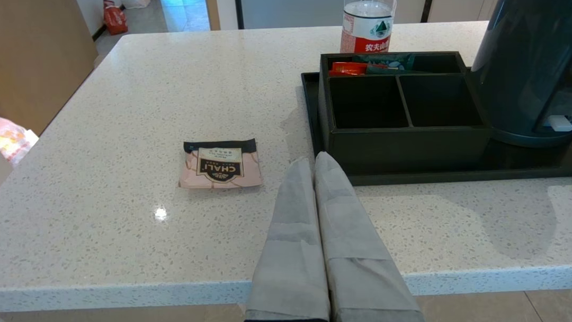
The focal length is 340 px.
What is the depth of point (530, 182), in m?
0.373
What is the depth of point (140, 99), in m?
0.526
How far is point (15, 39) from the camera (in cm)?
185.5
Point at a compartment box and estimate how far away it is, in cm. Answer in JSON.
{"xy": [403, 123], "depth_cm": 35.7}
